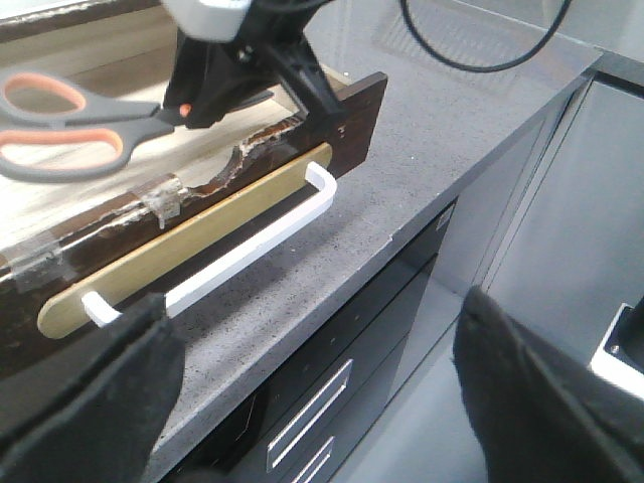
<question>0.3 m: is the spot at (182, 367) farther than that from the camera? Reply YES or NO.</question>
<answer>NO</answer>
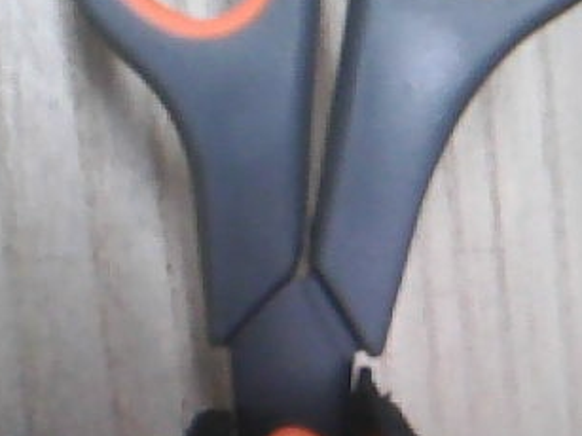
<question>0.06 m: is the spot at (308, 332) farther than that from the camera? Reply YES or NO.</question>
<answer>YES</answer>
